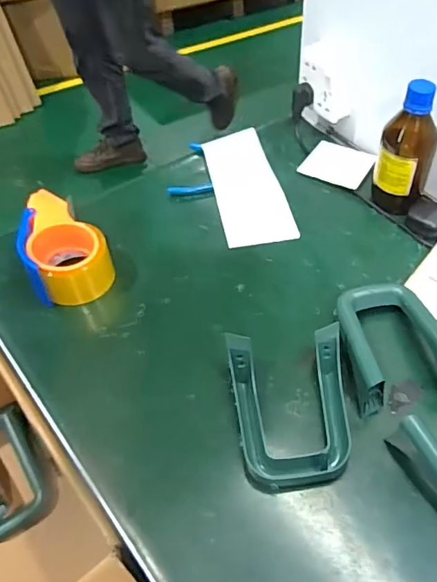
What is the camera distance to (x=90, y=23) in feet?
5.278

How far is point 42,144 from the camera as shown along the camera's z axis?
2.197 m

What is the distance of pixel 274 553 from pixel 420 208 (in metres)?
0.516

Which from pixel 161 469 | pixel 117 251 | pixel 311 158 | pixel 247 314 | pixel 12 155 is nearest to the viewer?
pixel 161 469

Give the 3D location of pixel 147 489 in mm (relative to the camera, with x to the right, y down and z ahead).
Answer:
(-66, 201, 490)

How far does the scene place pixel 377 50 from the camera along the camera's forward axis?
2.267 feet

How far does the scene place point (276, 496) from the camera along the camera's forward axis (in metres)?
0.460

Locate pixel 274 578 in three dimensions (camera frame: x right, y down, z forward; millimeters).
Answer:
(54, 263, 418)

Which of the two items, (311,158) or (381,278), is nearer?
(381,278)

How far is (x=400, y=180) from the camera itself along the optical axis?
2.170 ft

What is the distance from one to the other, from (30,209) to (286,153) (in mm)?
402

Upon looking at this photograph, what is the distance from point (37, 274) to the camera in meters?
0.621

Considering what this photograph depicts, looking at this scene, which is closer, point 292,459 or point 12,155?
point 292,459

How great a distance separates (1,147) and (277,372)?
1.941 m

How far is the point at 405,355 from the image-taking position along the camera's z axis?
567 mm

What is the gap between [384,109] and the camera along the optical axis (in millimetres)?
727

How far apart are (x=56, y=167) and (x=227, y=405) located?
1.808 metres

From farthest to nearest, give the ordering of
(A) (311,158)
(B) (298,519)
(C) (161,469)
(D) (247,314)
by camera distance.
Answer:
1. (A) (311,158)
2. (D) (247,314)
3. (C) (161,469)
4. (B) (298,519)

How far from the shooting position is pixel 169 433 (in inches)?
20.68

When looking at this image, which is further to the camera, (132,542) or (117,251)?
(117,251)

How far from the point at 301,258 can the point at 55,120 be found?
6.284 feet

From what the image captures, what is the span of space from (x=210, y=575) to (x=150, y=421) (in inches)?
6.72

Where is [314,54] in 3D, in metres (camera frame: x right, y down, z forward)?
(0.159, -0.365, 0.767)
